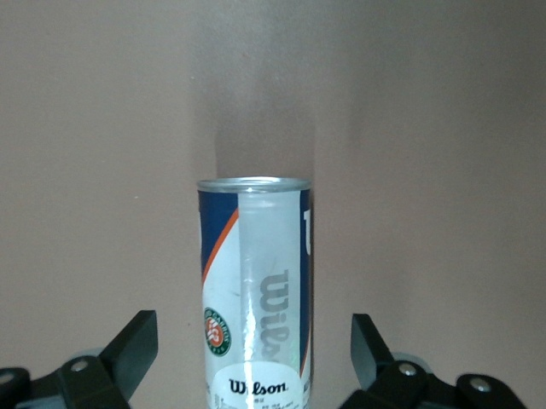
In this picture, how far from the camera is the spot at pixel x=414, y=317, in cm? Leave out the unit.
26.6
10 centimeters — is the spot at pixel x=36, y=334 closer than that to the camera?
No.
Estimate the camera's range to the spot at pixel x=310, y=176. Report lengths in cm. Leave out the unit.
25.2
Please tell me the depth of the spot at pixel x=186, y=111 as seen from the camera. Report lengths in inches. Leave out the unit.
9.7
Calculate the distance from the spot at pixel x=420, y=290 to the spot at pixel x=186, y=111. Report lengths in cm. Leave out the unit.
23.0
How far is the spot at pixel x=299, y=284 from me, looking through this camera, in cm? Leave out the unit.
19.8
